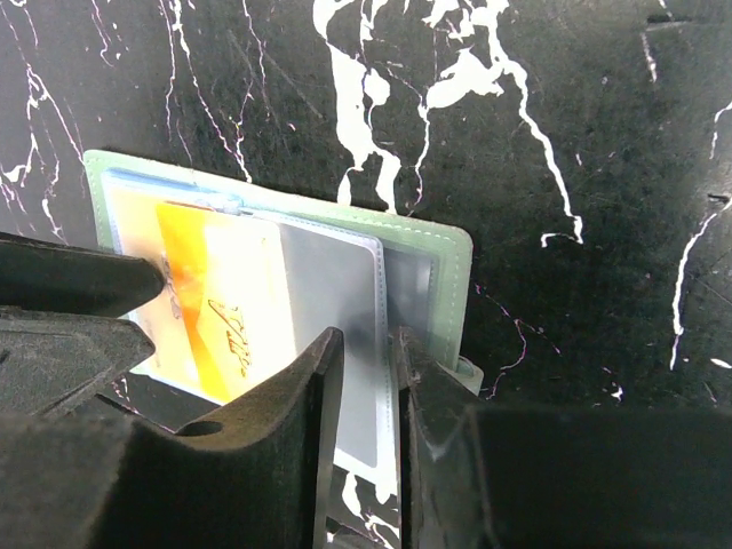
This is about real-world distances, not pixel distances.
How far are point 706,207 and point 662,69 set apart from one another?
1.19 inches

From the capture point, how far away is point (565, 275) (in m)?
0.122

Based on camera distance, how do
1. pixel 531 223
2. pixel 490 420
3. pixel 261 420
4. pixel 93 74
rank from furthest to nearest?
pixel 93 74, pixel 531 223, pixel 261 420, pixel 490 420

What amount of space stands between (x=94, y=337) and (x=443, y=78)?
0.117 m

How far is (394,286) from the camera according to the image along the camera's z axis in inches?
5.80

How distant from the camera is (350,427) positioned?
18.1 cm

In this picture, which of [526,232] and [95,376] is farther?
[95,376]

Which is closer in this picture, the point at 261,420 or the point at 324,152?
the point at 261,420

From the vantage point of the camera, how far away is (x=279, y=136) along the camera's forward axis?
0.496 feet

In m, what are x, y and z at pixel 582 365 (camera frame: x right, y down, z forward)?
(0.058, 0.024, 0.130)

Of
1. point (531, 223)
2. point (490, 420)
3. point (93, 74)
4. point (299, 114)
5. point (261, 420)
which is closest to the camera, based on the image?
point (490, 420)

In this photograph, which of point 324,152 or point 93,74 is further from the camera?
point 93,74

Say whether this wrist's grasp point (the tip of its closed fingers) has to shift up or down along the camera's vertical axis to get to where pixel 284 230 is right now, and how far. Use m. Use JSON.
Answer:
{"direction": "up", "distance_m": 0.033}

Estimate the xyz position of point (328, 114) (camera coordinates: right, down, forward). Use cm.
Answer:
(-1.0, -4.4, 13.9)

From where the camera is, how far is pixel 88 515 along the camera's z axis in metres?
0.034

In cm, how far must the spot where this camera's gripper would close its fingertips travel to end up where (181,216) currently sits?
8.3

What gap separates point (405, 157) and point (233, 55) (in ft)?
0.201

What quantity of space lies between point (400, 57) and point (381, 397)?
0.105 metres

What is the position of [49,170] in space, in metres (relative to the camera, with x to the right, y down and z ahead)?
(-0.139, -0.045, 0.224)

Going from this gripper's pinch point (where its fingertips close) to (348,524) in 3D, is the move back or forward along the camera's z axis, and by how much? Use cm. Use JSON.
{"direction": "forward", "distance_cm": 7.1}

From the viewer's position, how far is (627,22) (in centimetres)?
9.5

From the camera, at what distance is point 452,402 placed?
0.086 metres

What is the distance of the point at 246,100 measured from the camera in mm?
152

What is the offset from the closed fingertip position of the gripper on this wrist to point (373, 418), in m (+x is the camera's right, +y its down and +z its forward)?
(0.003, 0.031, 0.023)

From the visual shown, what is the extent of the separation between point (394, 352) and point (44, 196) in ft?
0.620

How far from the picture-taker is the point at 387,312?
0.497 feet

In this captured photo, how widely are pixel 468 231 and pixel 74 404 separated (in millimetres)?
122
